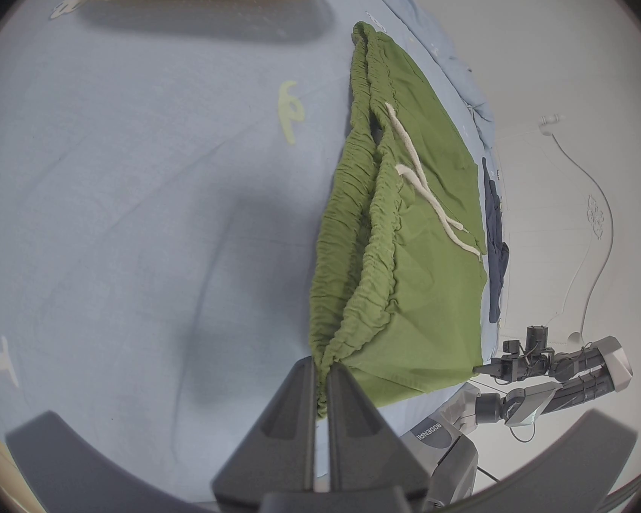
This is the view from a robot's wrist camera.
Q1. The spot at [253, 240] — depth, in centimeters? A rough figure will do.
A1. 10 cm

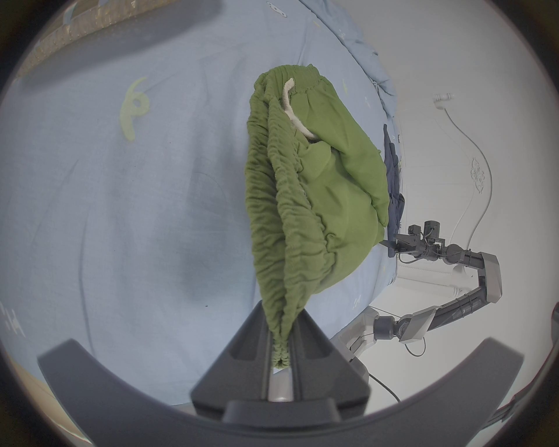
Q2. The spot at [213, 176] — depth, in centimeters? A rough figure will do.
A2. 11 cm

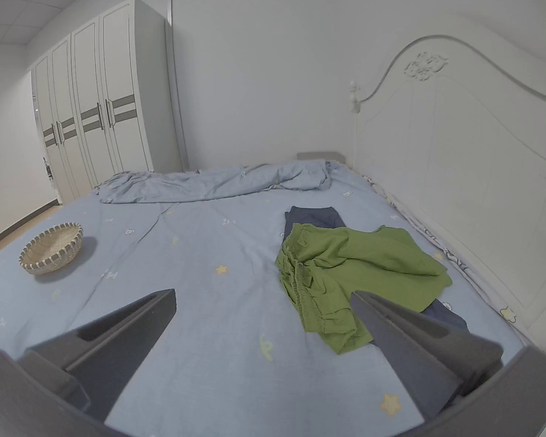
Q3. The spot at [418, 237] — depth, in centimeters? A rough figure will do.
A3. 54 cm

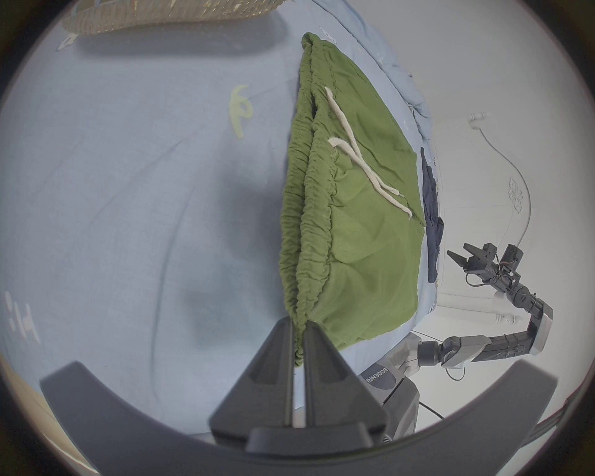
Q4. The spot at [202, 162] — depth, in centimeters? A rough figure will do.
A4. 9 cm

